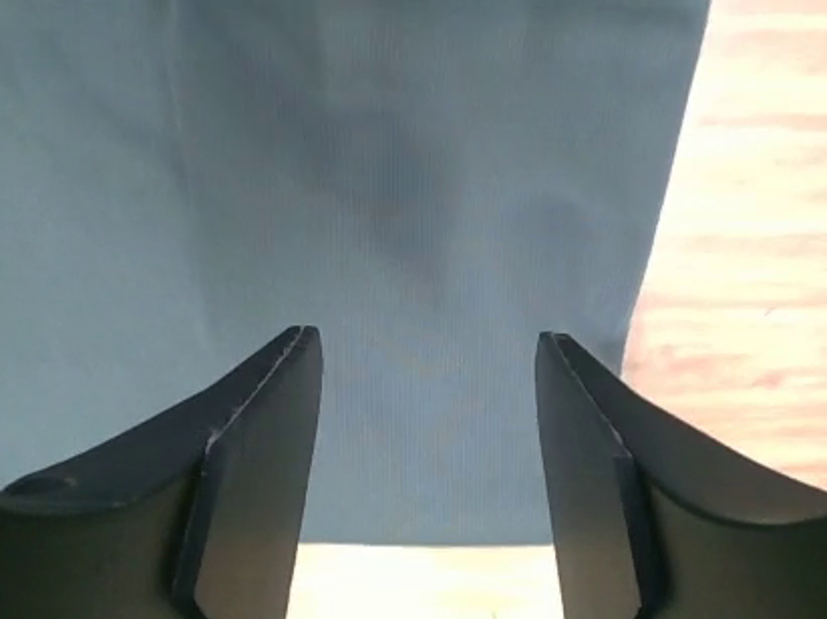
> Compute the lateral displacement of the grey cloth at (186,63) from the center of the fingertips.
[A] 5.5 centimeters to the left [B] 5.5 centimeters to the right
A
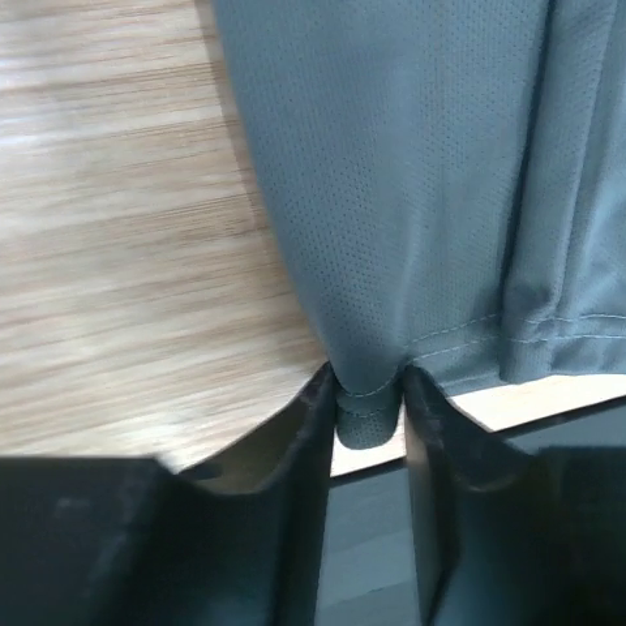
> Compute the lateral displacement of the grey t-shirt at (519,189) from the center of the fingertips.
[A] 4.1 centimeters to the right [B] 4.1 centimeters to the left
A
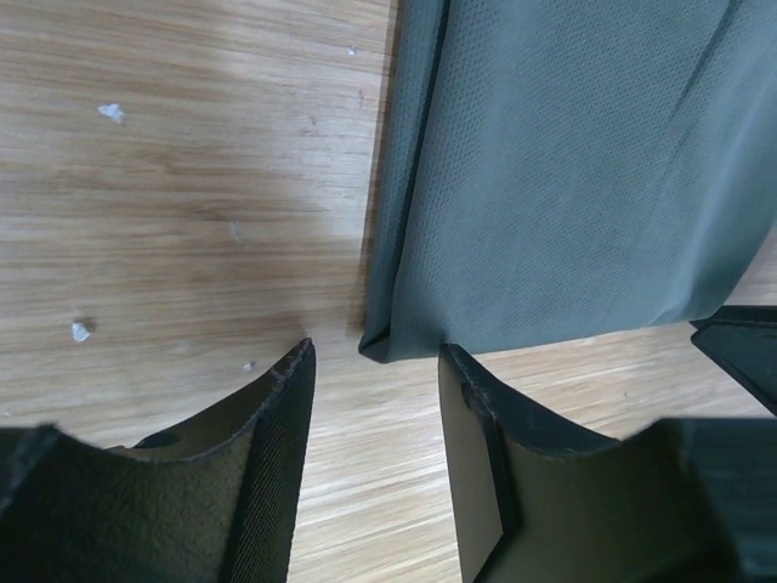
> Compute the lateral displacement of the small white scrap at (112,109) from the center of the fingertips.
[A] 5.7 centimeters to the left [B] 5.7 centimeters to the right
A
